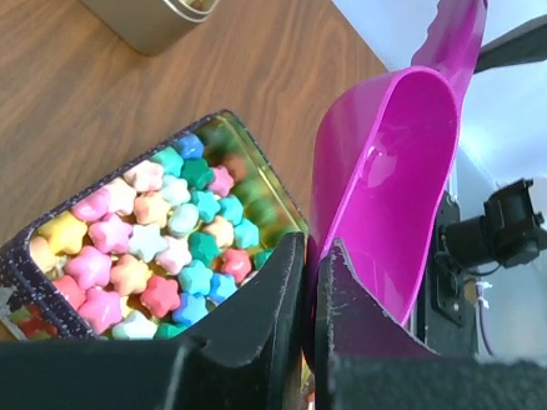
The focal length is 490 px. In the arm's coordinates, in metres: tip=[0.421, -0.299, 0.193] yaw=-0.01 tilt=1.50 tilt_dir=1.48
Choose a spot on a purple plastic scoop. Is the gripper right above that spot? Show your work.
Purple plastic scoop: pixel (387, 219)
Going straight down, the gripper lands at: (51, 347)
Gap right in the picture ≈ 0.036 m
Gap up in the picture ≈ 0.022 m
Picture right, in the arm's axes = (cos(yaw), sin(yaw)) = (cos(-0.01), sin(-0.01)) = (1.000, -0.010)
Picture up, in the arm's axes = (-sin(yaw), cos(yaw)) = (0.010, 1.000)
Move = gap right · picture right + gap up · picture up = 0.036 · (1.000, -0.010) + 0.022 · (0.010, 1.000) = (0.036, 0.022) m
Goal = tip + move = (0.421, -0.299) + (0.036, 0.022) = (0.457, -0.277) m
Length of the move = √(0.036² + 0.022²) = 0.042 m
Lined up (within 0.02 m)? 0.042 ≥ 0.02, so no
